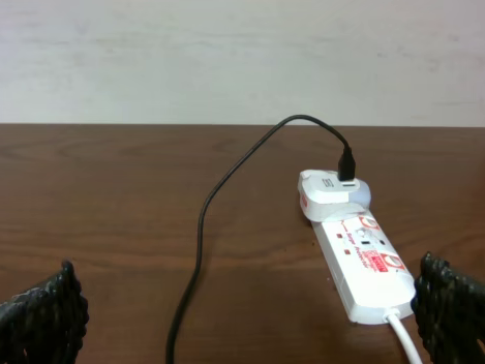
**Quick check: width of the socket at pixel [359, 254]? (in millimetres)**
67 mm

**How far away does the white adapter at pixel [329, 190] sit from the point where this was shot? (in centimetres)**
34.4 cm

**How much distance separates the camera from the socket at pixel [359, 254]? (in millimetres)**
311 mm

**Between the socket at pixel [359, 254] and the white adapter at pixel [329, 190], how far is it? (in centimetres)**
7.0 cm

